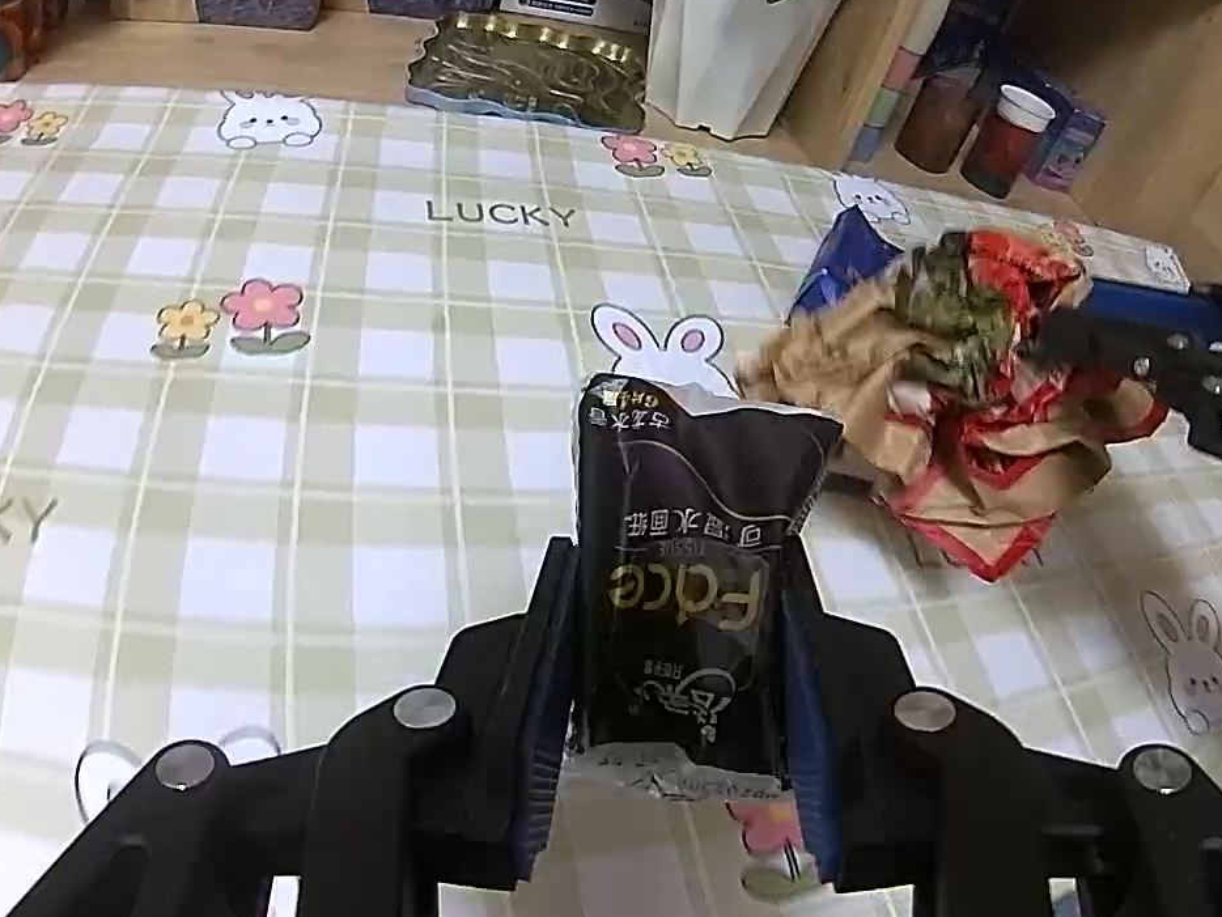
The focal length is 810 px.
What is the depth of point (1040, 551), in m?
0.398
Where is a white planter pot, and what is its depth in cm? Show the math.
Pixel: (722, 56)
Endpoints: (652, 6), (800, 71)
Size in pixels = sqrt((800 - 652)**2 + (71 - 6)**2) = 162 px
Actual size ~ 14.0 cm
Distance from the camera = focal length * actual size / size in pixels = 810 * 14.0 / 162 = 70.0 cm
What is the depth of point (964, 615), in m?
0.349
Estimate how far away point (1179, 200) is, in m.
0.844
